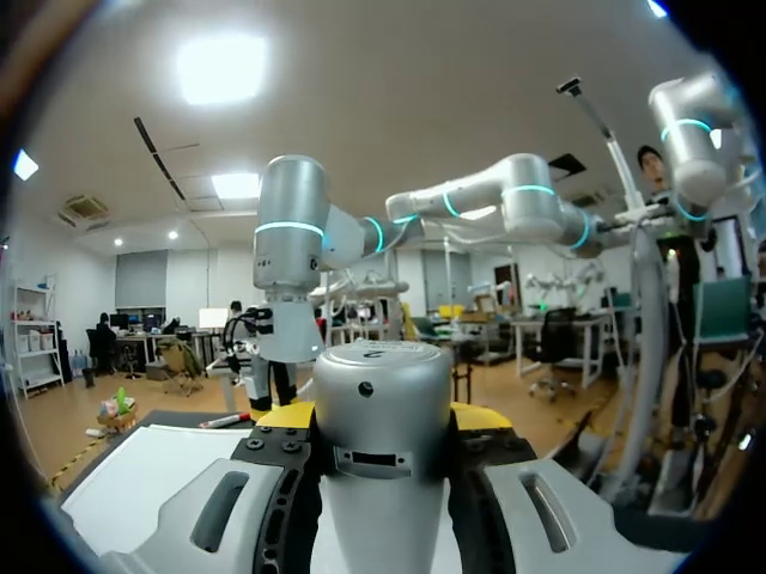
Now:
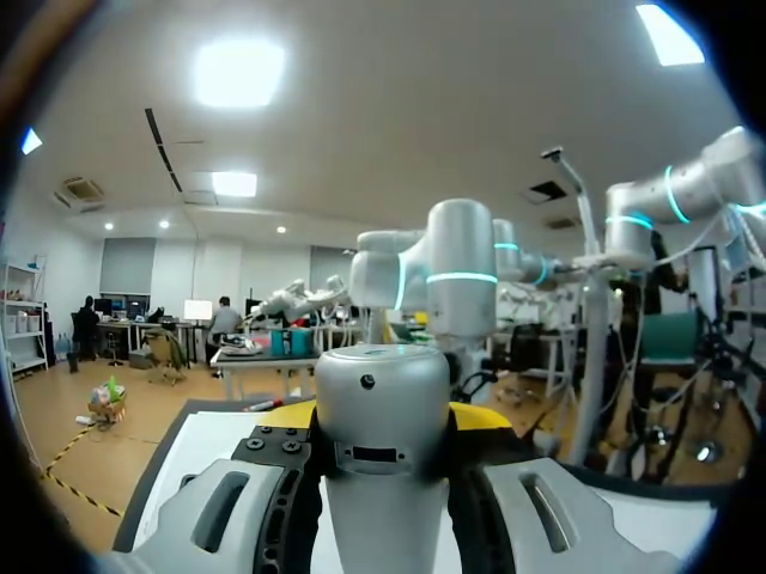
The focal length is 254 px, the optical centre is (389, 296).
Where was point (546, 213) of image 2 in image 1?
[567, 190]
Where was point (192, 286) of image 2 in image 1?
[207, 295]
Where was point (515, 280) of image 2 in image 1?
[552, 241]
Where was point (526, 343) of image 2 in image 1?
[556, 331]
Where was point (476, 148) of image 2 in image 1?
[486, 122]
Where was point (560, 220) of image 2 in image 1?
[582, 198]
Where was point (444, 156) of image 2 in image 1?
[452, 133]
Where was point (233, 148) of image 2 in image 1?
[230, 148]
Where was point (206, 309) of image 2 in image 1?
[221, 316]
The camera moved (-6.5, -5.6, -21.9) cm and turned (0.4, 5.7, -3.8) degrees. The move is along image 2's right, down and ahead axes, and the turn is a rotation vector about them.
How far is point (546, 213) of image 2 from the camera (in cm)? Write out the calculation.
Match in image 1: (567, 190)
Lens distortion: too large to triangulate
Estimated depth ≈ 340.4 cm
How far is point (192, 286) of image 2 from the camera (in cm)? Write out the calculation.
Match in image 1: (207, 295)
Lens distortion: too large to triangulate
Estimated depth ≈ 379.5 cm
